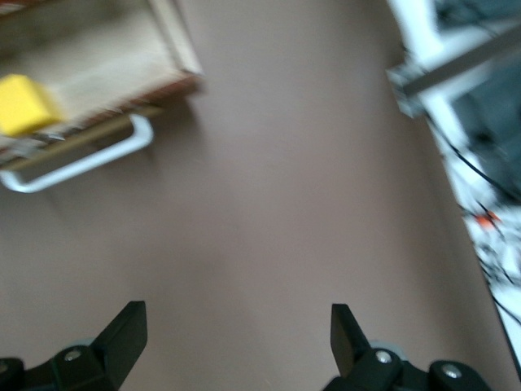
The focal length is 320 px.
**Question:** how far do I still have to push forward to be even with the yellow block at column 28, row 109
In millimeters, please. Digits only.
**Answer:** 185

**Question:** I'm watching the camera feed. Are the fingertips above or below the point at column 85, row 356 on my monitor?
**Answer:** above

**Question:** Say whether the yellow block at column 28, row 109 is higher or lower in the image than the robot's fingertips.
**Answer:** higher

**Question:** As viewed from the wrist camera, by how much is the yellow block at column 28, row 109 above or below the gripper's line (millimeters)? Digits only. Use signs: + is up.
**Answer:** +132

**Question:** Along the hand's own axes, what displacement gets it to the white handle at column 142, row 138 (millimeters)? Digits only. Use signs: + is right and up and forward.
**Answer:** (-129, +104, +219)

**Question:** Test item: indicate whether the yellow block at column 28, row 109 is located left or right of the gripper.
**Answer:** left

